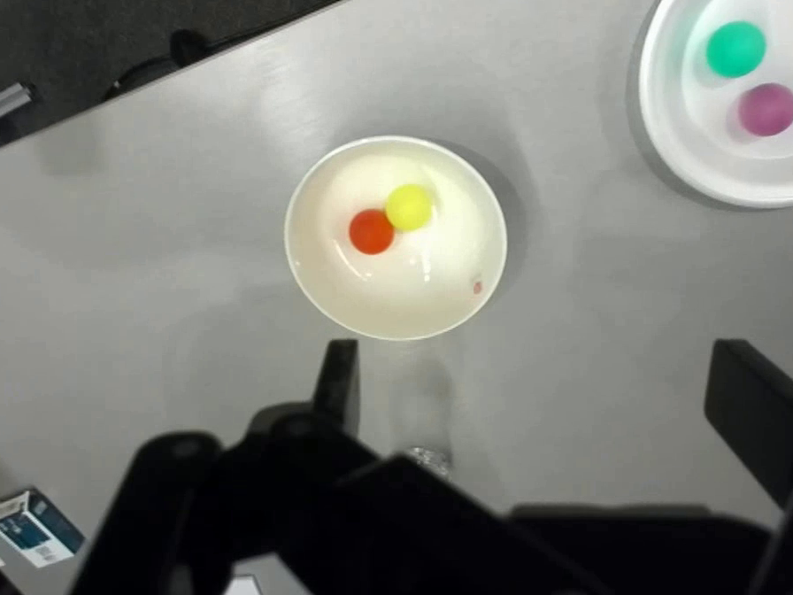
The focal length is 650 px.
Grasp planning: width of the small orange-red ball seen at (x=367, y=234)? Reply in plain English. The true width of the small orange-red ball seen at (x=367, y=234) is 36 millimeters.
The yellow ball seen at (x=412, y=205): how wide? Reply in plain English. A grasp on the yellow ball seen at (x=412, y=205) requires a jaw opening of about 40 millimeters.
Give me the range from the camera to the round white bowl seen at (x=404, y=307). Reply in plain English. Measured from the camera, the round white bowl seen at (x=404, y=307) is 568 millimeters away.
